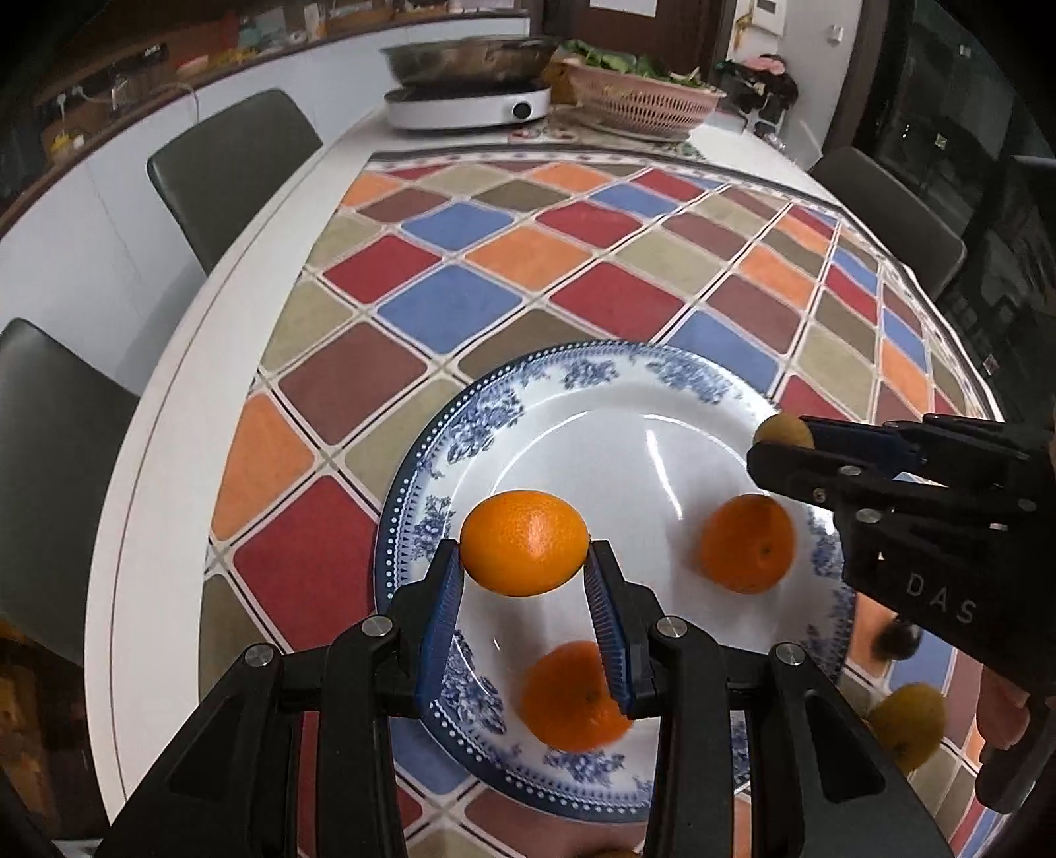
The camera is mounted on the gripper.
Operator: Hey, how wide's the orange fruit at [522, 543] (millimeters)?
Robot: 37 millimeters
Operator: Quick check: how far is the plate at [639, 433] from the orange fruit at [522, 543] (millimeters)?
Robot: 102 millimeters
Operator: Along the viewing direction, how far away is the plate at [639, 433] (millimeters)?
Robot: 186 millimeters
